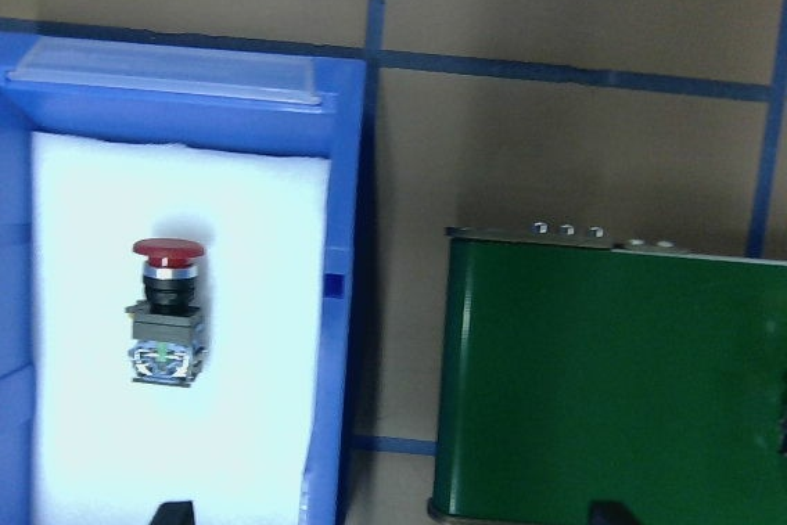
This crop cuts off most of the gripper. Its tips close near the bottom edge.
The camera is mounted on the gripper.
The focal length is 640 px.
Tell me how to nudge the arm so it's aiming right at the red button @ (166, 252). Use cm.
11.6 centimetres left and 5.2 centimetres up, then it's aligned.
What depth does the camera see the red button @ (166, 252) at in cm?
I'd estimate 36.4 centimetres.
